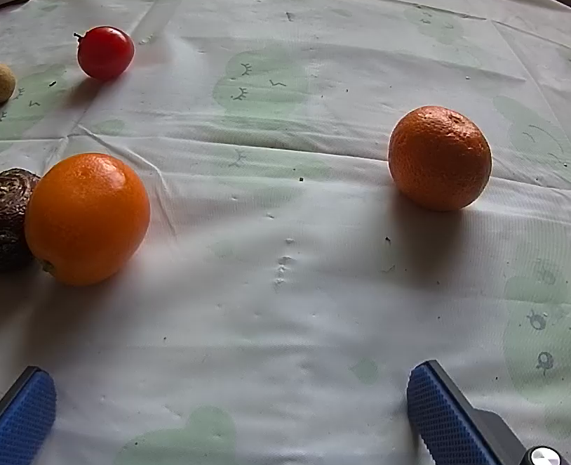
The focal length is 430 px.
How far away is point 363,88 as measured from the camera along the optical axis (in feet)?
0.672

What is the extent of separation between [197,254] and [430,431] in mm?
88

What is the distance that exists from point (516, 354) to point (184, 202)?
4.92 inches

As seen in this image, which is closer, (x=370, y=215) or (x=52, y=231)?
(x=52, y=231)

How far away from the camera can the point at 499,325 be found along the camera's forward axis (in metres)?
0.128

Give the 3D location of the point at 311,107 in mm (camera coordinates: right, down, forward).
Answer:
(13, -56, 190)

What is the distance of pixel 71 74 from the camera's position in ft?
0.661

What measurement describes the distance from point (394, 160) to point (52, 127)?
0.489 feet

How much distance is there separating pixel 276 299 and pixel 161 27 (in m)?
0.191

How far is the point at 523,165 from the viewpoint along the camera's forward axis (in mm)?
182

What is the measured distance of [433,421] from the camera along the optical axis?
0.314 ft

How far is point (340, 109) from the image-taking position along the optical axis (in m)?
0.191

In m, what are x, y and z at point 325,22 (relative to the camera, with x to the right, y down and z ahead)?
(0.028, -0.131, 0.248)

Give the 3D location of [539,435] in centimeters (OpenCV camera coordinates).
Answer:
(8.0, 6.0, 10.5)

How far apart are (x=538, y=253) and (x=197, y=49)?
0.636ft

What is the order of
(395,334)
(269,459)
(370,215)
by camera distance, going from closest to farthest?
(269,459)
(395,334)
(370,215)

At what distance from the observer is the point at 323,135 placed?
0.178 m

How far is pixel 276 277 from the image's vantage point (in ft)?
0.435

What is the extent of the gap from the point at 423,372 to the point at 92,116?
16.9cm

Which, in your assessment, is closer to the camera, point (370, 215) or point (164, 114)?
point (370, 215)

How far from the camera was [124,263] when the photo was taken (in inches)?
4.79

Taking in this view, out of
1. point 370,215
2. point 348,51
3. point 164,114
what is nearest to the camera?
point 370,215

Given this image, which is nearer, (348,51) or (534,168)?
(534,168)
